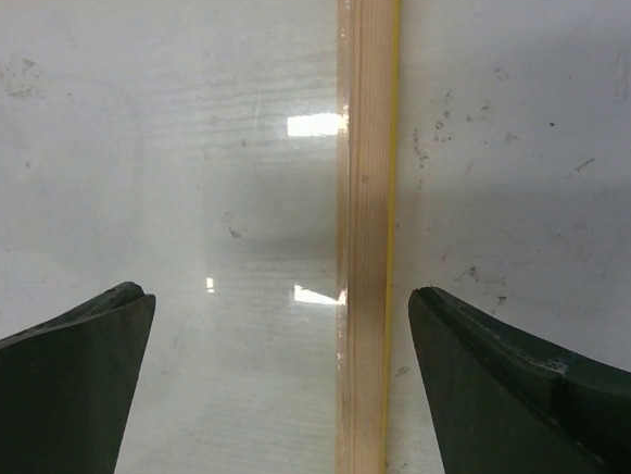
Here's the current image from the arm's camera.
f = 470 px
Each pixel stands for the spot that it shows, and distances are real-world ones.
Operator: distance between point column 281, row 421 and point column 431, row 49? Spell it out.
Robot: Sixteen centimetres.
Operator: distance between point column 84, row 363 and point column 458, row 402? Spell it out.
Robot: Nine centimetres.
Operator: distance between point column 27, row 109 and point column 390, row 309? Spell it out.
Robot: Eighteen centimetres.
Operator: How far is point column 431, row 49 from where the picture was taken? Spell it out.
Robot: Sixteen centimetres.
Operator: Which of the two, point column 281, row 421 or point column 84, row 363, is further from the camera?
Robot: Point column 281, row 421.
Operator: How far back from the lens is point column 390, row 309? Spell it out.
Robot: Nineteen centimetres.
